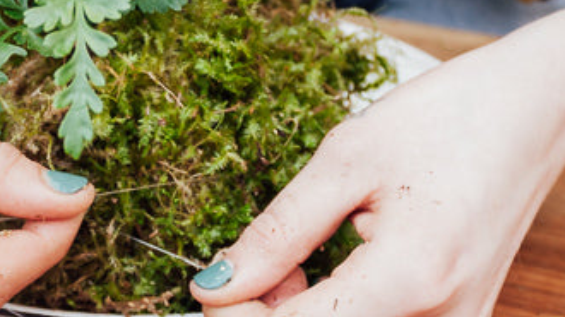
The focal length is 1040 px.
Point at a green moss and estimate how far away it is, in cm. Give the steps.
Pixel: (185, 125)
Opposite edges: (17, 297), (360, 12)
Apparent size = √((360 - 17)² + (297 - 12)²) = 446 px
True size ≈ 17.1 cm
Distance from the camera = focal length · true size / apparent size = 1040 · 17.1 / 446 = 39.9 cm
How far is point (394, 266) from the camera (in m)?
0.335
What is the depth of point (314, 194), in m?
0.353
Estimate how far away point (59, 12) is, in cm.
32.6
